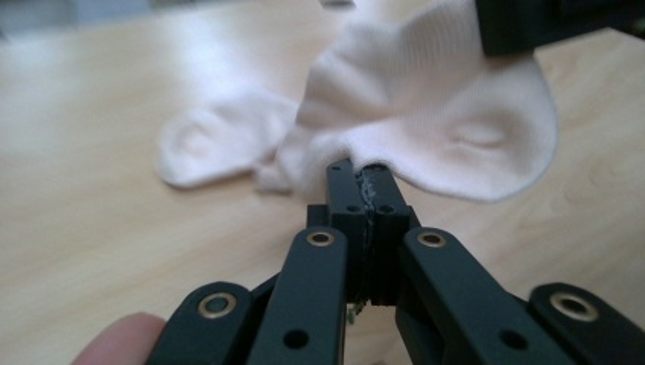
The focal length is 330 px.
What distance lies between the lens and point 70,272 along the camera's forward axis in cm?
18.9

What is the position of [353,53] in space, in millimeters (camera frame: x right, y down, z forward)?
(12, -49, 125)

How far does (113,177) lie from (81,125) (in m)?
0.09

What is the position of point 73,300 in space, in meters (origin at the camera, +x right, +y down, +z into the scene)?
(-0.135, 0.064, 0.178)

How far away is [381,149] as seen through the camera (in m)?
0.12

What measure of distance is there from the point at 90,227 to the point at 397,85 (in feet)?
0.69

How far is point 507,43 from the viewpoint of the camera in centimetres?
10.1

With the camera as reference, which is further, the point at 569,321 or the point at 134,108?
the point at 134,108

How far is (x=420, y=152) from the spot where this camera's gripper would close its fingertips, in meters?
0.03

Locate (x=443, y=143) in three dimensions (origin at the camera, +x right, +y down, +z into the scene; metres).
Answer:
(0.041, -0.013, 0.113)

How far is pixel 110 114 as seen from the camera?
11.81 inches

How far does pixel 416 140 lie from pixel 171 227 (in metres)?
0.17

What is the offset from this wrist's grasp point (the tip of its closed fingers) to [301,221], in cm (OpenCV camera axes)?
(-2.3, 1.8, 10.1)

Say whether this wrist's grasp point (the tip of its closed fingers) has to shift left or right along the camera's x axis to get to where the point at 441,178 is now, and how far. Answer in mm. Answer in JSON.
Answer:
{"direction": "right", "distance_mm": 30}

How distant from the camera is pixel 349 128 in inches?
5.30

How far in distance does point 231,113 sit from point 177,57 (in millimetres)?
146

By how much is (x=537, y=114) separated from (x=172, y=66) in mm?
369

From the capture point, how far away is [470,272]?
0.201ft

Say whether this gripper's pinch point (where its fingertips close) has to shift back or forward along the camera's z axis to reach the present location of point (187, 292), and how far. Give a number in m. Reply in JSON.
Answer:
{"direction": "forward", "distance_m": 0.067}

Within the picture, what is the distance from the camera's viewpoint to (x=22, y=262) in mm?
194

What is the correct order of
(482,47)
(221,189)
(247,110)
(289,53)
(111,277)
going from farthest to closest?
(289,53) > (247,110) > (221,189) > (111,277) > (482,47)

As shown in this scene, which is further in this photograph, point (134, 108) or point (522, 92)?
point (134, 108)

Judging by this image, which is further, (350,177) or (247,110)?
(247,110)

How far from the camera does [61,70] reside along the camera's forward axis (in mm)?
358

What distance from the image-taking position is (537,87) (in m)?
0.11

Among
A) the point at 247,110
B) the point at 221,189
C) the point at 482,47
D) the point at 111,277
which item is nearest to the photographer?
the point at 482,47

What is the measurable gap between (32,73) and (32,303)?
0.30 metres
